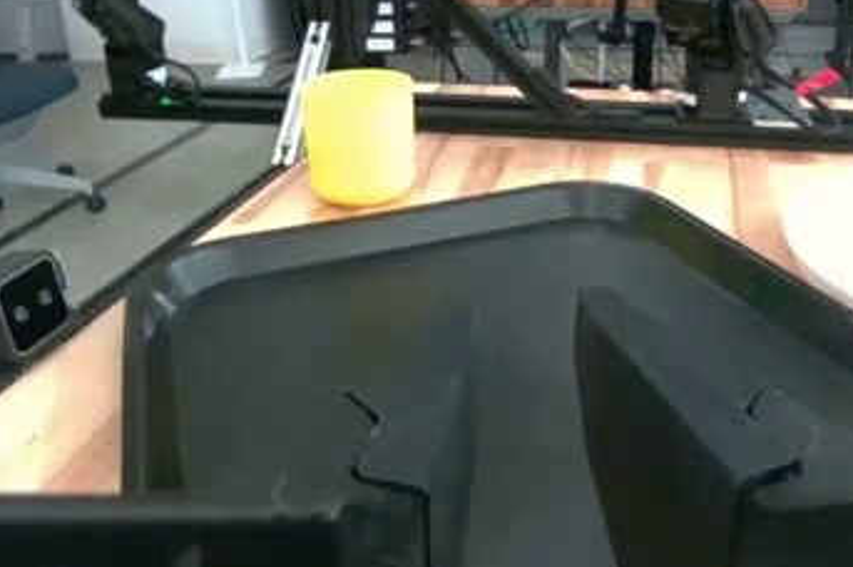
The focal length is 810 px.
<question>The tray at <496, 322> — how far ahead of the fingertips along the approach axis (centimetres)? Roughly is fine. Number only.</question>
<answer>31</answer>
